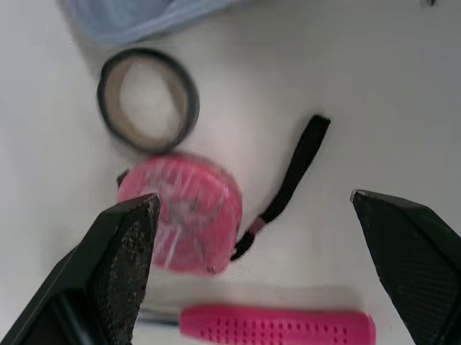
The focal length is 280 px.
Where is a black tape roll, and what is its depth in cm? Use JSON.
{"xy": [181, 86], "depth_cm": 11.1}
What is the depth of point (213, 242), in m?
0.120
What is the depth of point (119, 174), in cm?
13.1
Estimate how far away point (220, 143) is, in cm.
12.0
